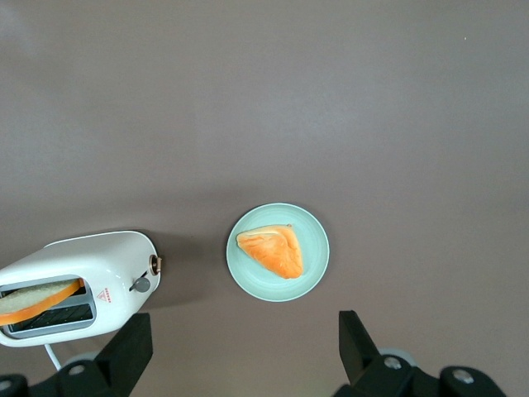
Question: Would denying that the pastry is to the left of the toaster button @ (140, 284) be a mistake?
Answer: No

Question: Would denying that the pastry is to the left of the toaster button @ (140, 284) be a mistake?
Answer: No

